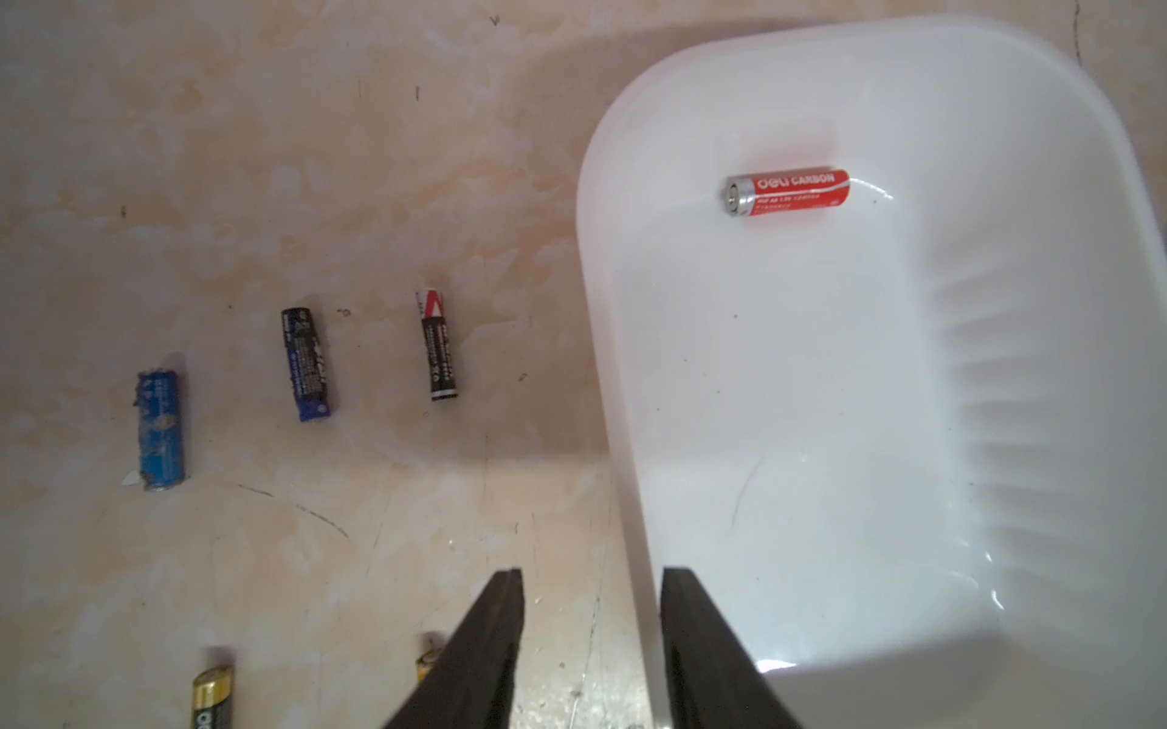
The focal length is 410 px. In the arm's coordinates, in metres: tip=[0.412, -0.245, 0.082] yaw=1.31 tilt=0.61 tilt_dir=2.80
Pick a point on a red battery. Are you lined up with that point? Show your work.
Red battery: pixel (786, 192)
Going straight down, the gripper lands at: (579, 519)
Error right in the image ~ 0.084 m
Error up in the image ~ 0.123 m
Image right, in the arm's axes = (cos(yaw), sin(yaw)) = (cos(1.31), sin(1.31)) = (0.258, 0.966)
Image up, in the arm's axes = (-sin(yaw), cos(yaw)) = (-0.966, 0.258)
Move = error right * image right + error up * image up = 0.084 * (0.258, 0.966) + 0.123 * (-0.966, 0.258) = (-0.097, 0.113) m
New position = tip + move = (0.412, -0.245) + (-0.097, 0.113) = (0.315, -0.132) m
Length of the move = sqrt((-0.097)**2 + 0.113**2) = 0.149 m
Lined up (within 0.02 m)? 0.149 >= 0.02, so no
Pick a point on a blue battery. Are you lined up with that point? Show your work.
Blue battery: pixel (160, 432)
Going straight down, the gripper lands at: (579, 519)
Error right in the image ~ -0.159 m
Error up in the image ~ 0.034 m
Image right, in the arm's axes = (cos(yaw), sin(yaw)) = (cos(1.31), sin(1.31)) = (0.258, 0.966)
Image up, in the arm's axes = (-sin(yaw), cos(yaw)) = (-0.966, 0.258)
Move = error right * image right + error up * image up = -0.159 * (0.258, 0.966) + 0.034 * (-0.966, 0.258) = (-0.074, -0.145) m
New position = tip + move = (0.412, -0.245) + (-0.074, -0.145) = (0.338, -0.390) m
Length of the move = sqrt((-0.074)**2 + (-0.145)**2) = 0.163 m
Lined up (within 0.02 m)? 0.163 >= 0.02, so no
